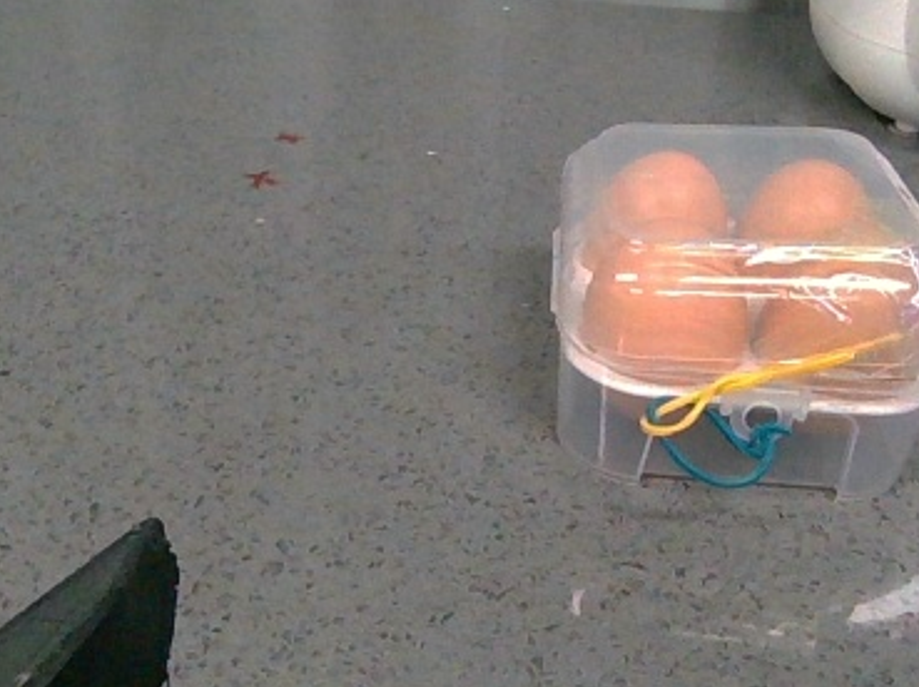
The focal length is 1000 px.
- distance from fingertips to the box @ (755,285): 5.9 inches
